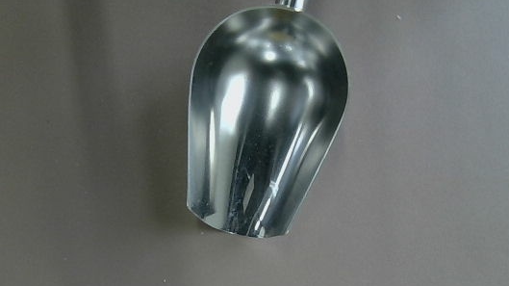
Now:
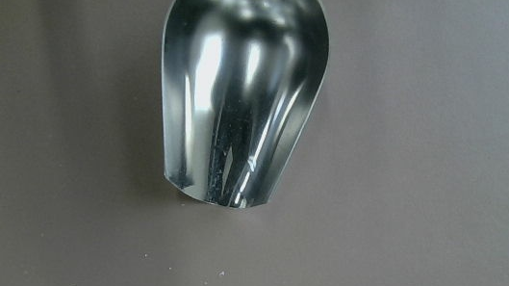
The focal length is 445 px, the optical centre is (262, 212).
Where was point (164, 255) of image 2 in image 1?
[182, 281]
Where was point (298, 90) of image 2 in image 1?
[317, 127]
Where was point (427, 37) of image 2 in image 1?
[439, 79]
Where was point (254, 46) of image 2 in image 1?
[276, 86]
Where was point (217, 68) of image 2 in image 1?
[241, 106]
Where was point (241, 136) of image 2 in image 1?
[259, 169]
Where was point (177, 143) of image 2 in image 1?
[200, 174]
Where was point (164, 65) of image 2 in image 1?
[190, 100]
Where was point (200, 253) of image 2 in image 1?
[217, 280]
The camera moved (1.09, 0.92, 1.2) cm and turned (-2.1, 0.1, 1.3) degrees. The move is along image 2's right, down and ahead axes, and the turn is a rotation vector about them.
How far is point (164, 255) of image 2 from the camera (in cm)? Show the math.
Same point in image 1: (182, 281)
Lens distortion: small
Without the rotation = (182, 281) rotated by (2.1, -0.1, -1.3) degrees = (183, 266)
Shift in x = 183 - 164 = 19 px
Pixels from centre = 183 - 262 = -79 px
Depth = (focal length · move right - pixels from centre · move ahead) / shift = (445 · 1.09 - (-79) · 1.2) / 19 = (485.05 - (-94.8)) / 19 = 579.85 / 19 = 30.5 cm
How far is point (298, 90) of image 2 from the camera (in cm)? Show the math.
Same point in image 1: (317, 127)
Lens distortion: small
Without the rotation = (317, 127) rotated by (2.1, -0.1, -1.3) degrees = (314, 109)
Shift in y = 109 - 90 = 19 px
Pixels from centre = 109 - 212 = -103 px
Depth = (focal length · move down - pixels from centre · move ahead) / shift = (445 · 0.92 - (-103) · 1.2) / 19 = (409.4 - (-123.6)) / 19 = 533 / 19 = 28.1 cm
